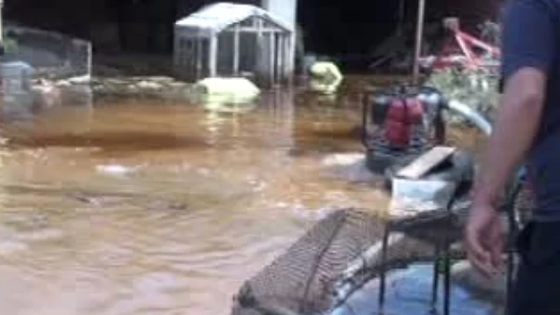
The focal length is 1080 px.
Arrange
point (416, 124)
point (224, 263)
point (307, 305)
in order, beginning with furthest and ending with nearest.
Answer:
point (416, 124) > point (224, 263) > point (307, 305)

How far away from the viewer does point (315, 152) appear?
11935mm

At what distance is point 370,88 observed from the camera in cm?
1879

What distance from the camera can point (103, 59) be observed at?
20.9 meters

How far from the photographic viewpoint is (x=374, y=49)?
78.7ft

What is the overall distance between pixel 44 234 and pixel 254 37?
1074 centimetres

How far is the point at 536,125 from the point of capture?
2.80 meters

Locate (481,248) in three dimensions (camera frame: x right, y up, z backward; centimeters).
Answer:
(55, -25, -290)

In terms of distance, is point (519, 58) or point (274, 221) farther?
point (274, 221)

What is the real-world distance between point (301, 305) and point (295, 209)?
3930 millimetres

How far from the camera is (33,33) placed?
1799cm

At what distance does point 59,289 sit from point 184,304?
778 mm

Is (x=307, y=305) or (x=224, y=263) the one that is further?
(x=224, y=263)

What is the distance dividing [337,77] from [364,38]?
5.06 meters

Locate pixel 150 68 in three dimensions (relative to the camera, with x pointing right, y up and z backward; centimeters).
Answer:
(-233, 160, -1973)

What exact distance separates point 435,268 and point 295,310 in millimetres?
1092

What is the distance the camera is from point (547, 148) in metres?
2.86

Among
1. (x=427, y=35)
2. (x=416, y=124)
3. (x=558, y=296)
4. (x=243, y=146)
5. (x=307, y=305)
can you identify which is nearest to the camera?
(x=558, y=296)

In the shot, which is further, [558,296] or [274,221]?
[274,221]

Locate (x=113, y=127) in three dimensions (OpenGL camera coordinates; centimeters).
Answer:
(-202, 37, -1327)

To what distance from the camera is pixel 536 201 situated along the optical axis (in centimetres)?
289

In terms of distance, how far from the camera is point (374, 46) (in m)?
24.4

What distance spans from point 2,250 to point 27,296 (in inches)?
42.1
